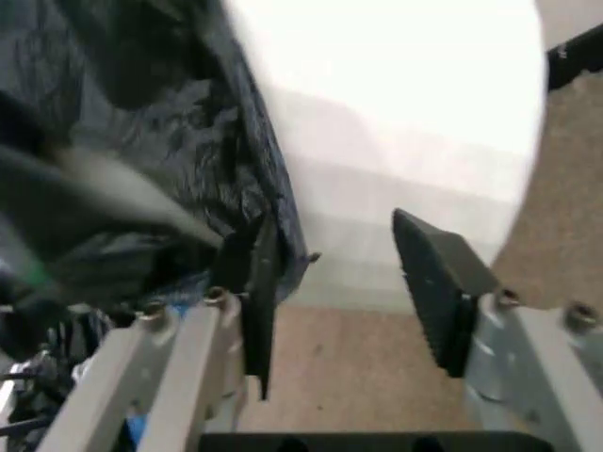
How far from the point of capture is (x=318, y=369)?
56.6 centimetres

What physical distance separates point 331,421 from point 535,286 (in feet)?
1.09

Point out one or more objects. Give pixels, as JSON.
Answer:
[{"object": "pale bin wall", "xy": [377, 141]}]

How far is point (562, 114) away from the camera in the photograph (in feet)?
1.42

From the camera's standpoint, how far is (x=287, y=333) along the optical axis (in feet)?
2.19

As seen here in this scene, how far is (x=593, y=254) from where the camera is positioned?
0.35m

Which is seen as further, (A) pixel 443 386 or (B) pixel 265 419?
(B) pixel 265 419

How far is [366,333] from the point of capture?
1.707 feet

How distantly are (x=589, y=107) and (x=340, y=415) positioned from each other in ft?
1.61

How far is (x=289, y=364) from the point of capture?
0.63 meters

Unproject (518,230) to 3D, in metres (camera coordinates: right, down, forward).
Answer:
(0.312, 0.001, 0.420)

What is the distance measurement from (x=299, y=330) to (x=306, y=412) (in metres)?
0.13

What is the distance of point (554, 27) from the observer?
39.7cm

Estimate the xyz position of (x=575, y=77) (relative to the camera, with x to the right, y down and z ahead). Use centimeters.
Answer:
(39.6, -16.1, 42.4)

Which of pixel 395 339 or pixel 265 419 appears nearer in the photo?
pixel 395 339

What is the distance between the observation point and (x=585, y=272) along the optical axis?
0.35 m

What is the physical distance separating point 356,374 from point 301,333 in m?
0.16
